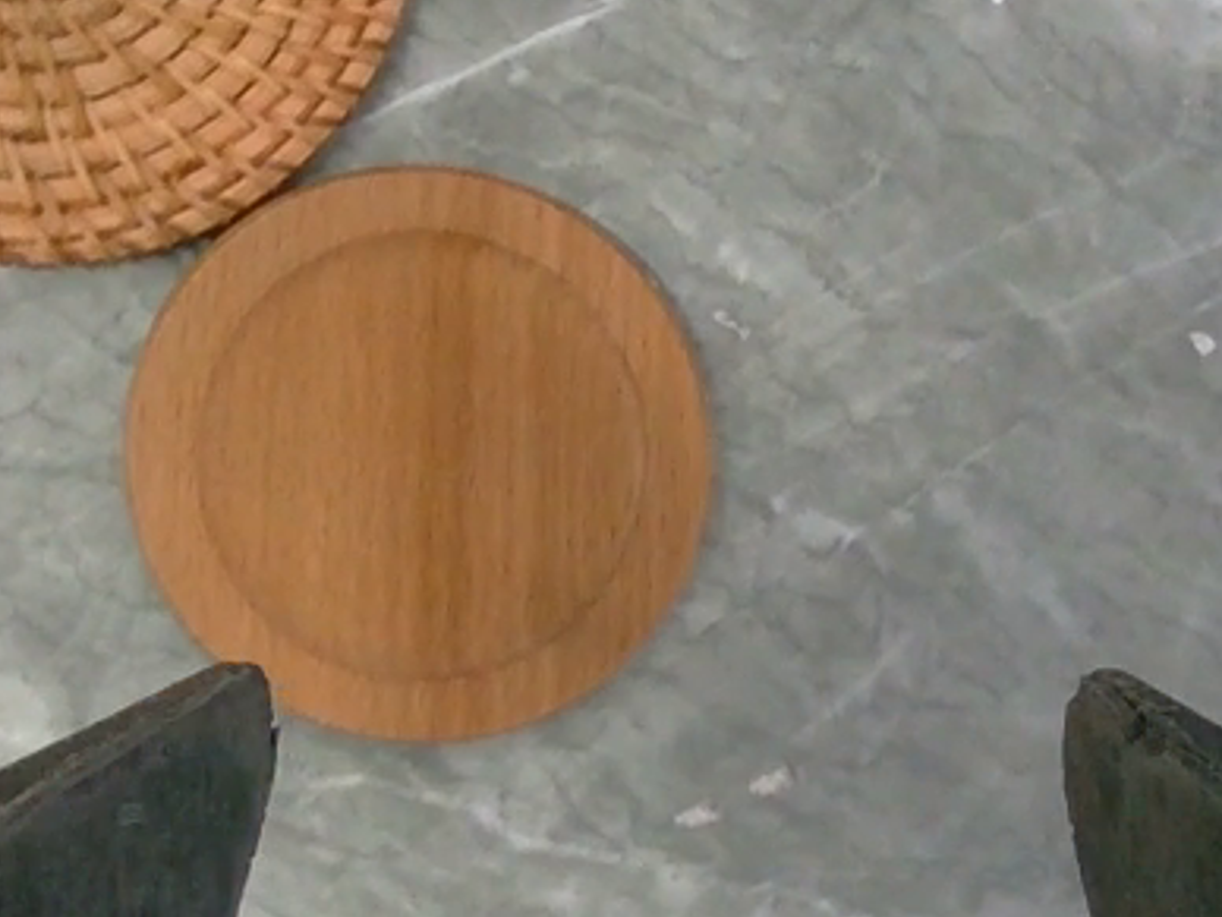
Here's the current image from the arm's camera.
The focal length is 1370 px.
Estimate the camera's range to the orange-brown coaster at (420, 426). 216 mm from the camera.
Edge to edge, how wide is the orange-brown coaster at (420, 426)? About 91 mm across.
